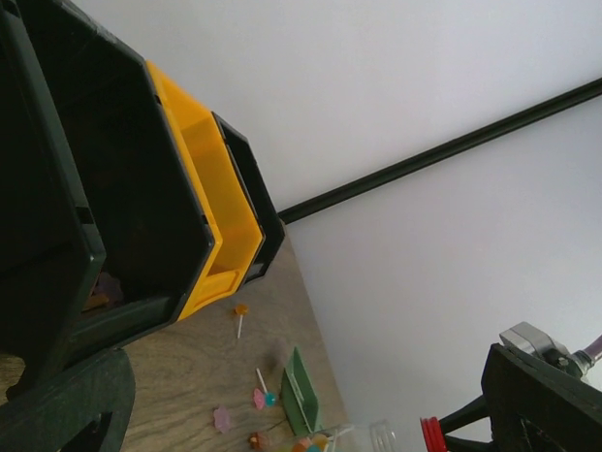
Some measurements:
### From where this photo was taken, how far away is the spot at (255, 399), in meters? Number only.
0.402

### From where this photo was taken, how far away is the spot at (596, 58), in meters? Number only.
0.791

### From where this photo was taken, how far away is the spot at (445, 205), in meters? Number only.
0.897

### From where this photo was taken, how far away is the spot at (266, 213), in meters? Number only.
0.492

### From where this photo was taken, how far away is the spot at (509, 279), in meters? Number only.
0.811

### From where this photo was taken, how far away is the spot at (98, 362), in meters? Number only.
0.082

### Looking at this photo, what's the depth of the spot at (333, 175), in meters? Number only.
0.888

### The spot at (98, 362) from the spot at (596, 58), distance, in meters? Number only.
1.047

